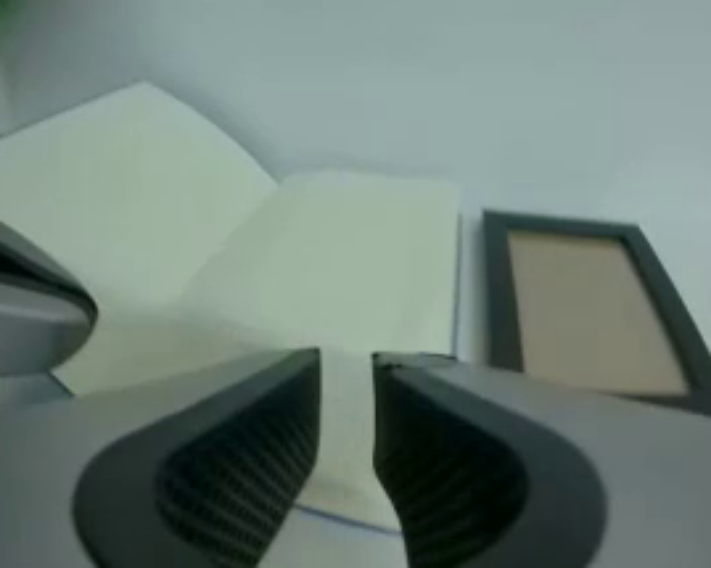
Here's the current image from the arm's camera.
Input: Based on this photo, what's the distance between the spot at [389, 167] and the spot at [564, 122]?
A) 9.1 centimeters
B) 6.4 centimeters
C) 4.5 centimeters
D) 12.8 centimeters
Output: D
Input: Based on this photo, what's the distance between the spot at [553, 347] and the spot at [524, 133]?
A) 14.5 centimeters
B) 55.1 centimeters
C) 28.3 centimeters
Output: A
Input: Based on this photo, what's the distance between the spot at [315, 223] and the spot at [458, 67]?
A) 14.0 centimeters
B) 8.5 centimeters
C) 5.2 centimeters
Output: A
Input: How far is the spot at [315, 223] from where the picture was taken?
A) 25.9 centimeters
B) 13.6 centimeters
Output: A
